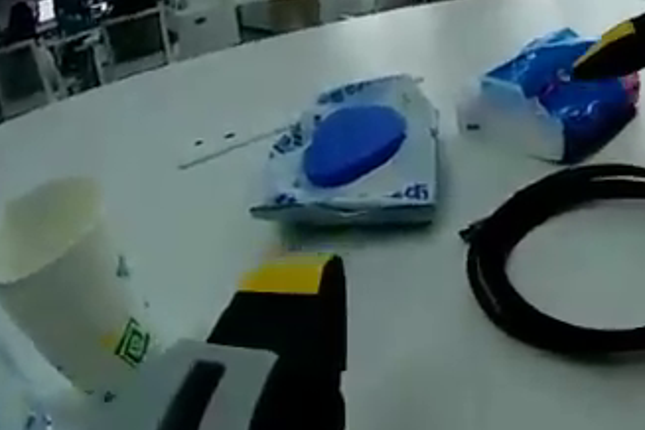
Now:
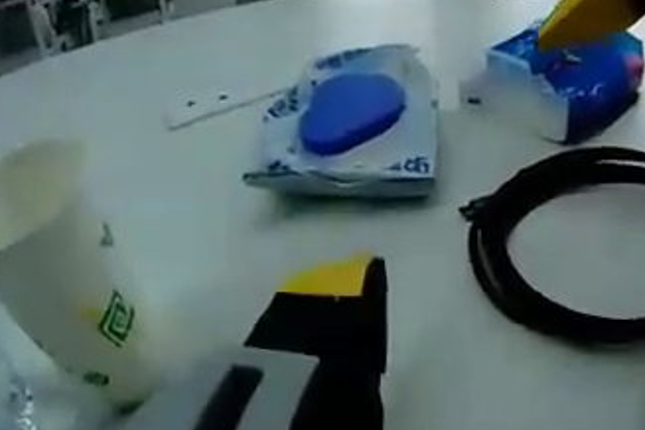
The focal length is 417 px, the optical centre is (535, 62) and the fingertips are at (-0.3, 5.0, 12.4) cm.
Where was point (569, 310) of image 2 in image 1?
[568, 325]
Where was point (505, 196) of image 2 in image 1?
[502, 217]
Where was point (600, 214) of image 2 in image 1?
[597, 230]
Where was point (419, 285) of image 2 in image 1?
[423, 308]
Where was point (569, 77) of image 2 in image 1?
[562, 98]
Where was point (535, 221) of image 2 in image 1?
[533, 241]
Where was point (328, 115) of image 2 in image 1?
[331, 148]
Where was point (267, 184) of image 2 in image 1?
[274, 216]
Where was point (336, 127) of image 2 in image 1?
[339, 159]
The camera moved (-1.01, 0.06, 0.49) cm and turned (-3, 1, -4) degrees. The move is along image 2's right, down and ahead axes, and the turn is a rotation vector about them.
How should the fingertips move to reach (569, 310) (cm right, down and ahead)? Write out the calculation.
In image 1: (568, 325)
Lens distortion: too large to triangulate
Depth ≈ 13.6 cm
Right of the camera ≈ 1.3 cm
Down from the camera ≈ 9.3 cm
From the fingertips = (right, down, depth) - fingertips = (1.3, 9.3, 13.6) - (-0.3, 5.0, 12.4) = (1.6, 4.3, 1.2) cm
Would the fingertips close on that exact spot? no
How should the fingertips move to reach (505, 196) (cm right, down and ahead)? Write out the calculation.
In image 1: (502, 217)
Lens distortion: small
Corrected for the turn = (502, 217) rotated by (3, -1, 4) degrees = (486, 190)
Disparity in x = 486 - 505 = -19 px
Pixels from centre = 486 - 535 = -49 px
Depth = (focal length × move right - pixels from centre × move ahead) / disparity = (417 × (-1.01) - (-49) × 0.49) / (-19) = (-421.17 - (-24.01)) / (-19) = -397.16 / (-19) = 20.9 cm
Right of the camera ≈ -1.5 cm
Down from the camera ≈ 7.0 cm
From the fingertips = (right, down, depth) - fingertips = (-1.5, 7.0, 20.9) - (-0.3, 5.0, 12.4) = (-1.2, 2.0, 8.5) cm
Would the fingertips close on that exact spot? no
